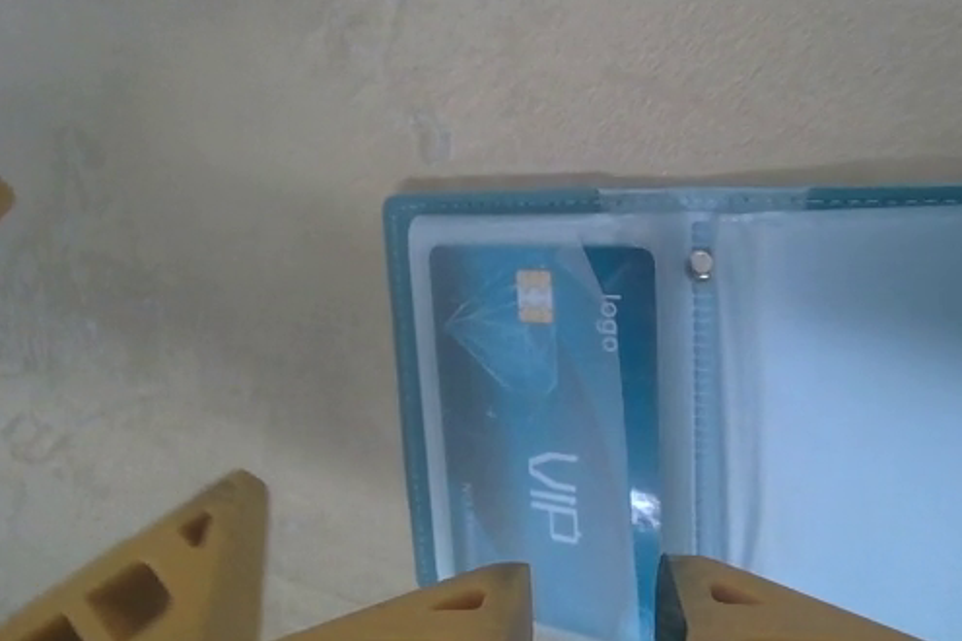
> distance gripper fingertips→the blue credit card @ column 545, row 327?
7.7 centimetres
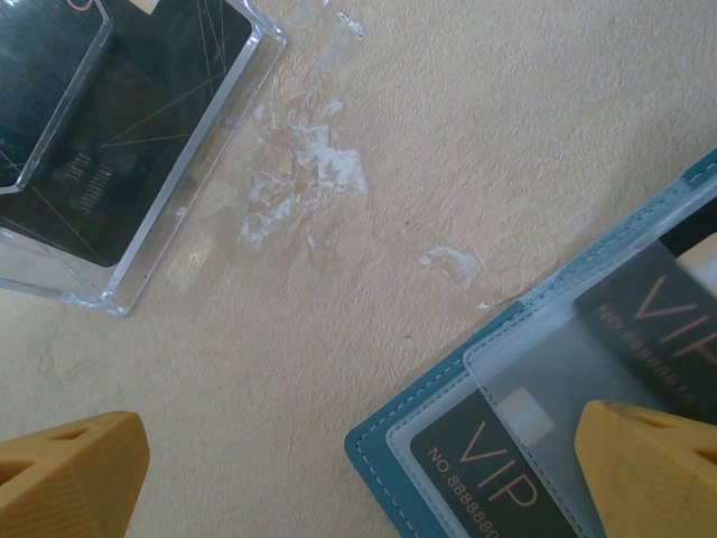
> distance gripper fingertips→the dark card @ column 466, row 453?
2.8 centimetres
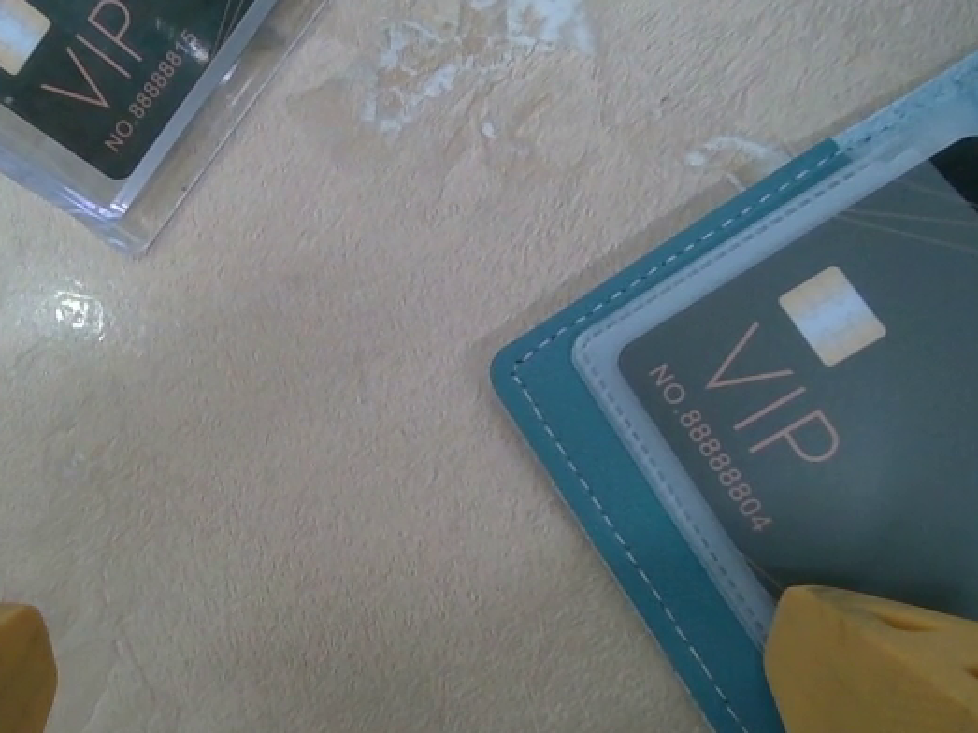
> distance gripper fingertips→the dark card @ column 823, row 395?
6.3 centimetres
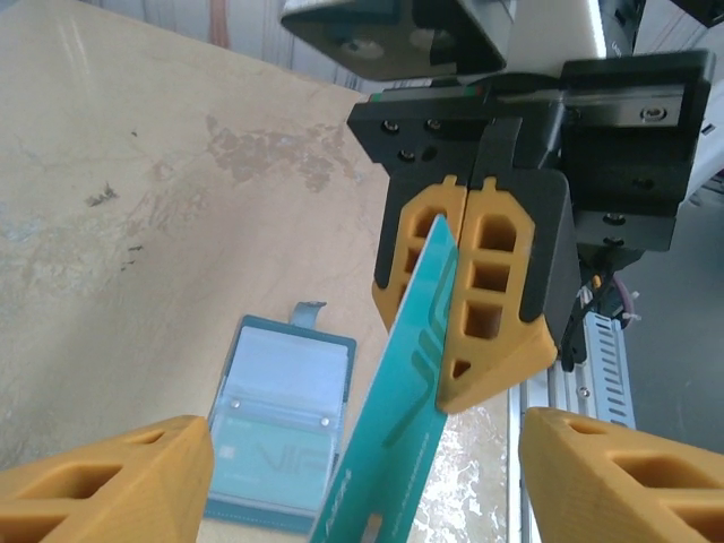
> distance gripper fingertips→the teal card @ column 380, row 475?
1.6 centimetres
